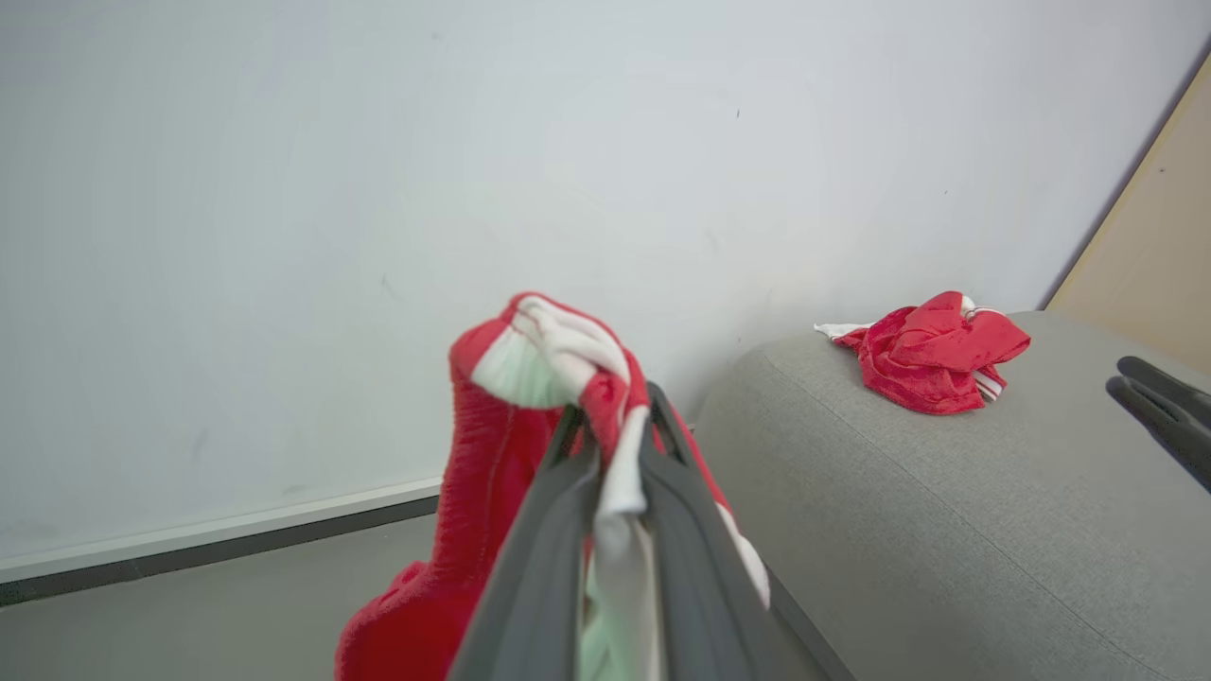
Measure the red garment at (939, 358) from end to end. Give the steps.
Physical span ≈ 18.8 cm
Endpoints: (873, 389), (1013, 324)
Span in the image = √((1013 - 873)² + (389 - 324)²) = 154 px
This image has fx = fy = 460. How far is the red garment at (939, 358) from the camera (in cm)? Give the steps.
Distance from the camera = focal length × physical span / span in the image = 460 × 18.8 / 154 = 56.2 cm
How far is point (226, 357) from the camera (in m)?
0.459
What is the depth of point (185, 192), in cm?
37.6
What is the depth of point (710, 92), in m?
0.545
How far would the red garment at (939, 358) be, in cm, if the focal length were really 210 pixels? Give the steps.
Distance from the camera = focal length × physical span / span in the image = 210 × 18.8 / 154 = 25.6 cm
